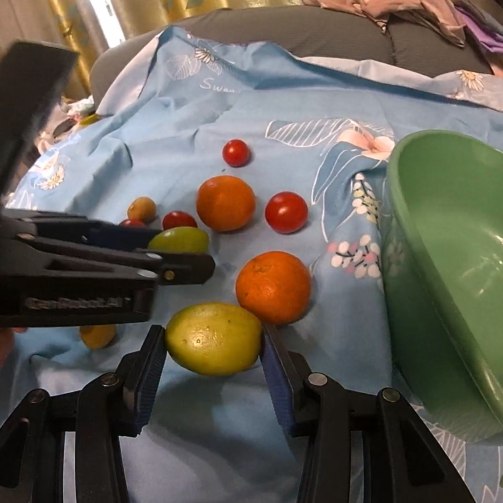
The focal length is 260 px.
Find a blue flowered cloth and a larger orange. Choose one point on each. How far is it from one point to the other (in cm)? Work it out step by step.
Blue flowered cloth: pixel (213, 453), depth: about 8.6 cm
Larger orange: pixel (273, 286), depth: about 12.5 cm
Difference across the image: about 7.4 cm
Depth difference = 12.5 - 8.6 = 3.9 cm
Distance = sqrt(difference across the image^2 + depth difference^2) = sqrt(7.4^2 + 3.9^2) = 8.4 cm
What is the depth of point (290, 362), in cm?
8.5
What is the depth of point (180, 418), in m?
0.098
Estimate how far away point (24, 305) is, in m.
0.062
